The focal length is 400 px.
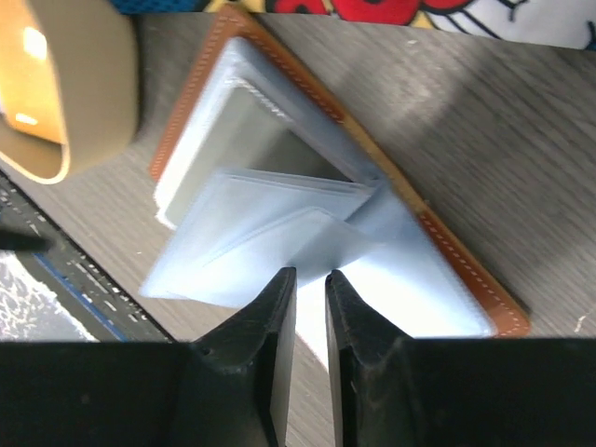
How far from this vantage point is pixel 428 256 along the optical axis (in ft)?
0.461

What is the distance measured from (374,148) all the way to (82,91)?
113mm

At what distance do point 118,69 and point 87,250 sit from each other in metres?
0.188

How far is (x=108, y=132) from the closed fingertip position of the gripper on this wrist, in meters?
0.110

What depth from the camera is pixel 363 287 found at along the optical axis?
0.152 meters

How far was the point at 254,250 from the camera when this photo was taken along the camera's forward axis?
143mm

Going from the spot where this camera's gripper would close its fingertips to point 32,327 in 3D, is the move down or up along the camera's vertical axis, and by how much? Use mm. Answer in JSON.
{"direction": "down", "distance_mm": 104}

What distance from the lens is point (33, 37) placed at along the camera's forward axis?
0.172 meters

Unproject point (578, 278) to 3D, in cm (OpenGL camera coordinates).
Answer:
(9.1, -1.8, -12.6)

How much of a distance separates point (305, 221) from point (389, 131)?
4.2 cm

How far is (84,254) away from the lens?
31.9 centimetres

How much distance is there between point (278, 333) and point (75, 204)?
0.249m

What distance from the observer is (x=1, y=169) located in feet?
1.066

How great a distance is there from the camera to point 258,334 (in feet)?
0.281

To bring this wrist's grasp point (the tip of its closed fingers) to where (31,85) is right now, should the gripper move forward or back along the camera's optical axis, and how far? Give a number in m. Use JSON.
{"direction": "forward", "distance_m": 0.038}

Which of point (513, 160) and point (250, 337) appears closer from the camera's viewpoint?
point (250, 337)

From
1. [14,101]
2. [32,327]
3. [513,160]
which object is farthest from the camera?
[32,327]

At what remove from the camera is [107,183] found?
24.8cm

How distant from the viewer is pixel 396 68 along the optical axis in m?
0.125

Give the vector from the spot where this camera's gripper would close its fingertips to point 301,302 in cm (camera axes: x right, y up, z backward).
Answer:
(-0.2, -1.8, -4.6)

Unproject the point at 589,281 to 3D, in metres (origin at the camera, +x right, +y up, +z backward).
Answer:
(0.094, -0.019, -0.124)

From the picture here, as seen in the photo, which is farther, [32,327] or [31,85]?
[32,327]

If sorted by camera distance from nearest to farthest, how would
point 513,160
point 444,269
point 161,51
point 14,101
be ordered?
point 513,160, point 444,269, point 161,51, point 14,101

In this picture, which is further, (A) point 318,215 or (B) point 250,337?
(A) point 318,215

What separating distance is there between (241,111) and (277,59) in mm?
22

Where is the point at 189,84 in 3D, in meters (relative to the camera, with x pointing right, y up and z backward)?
(-0.043, 0.056, -0.164)

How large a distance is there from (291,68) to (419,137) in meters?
0.050
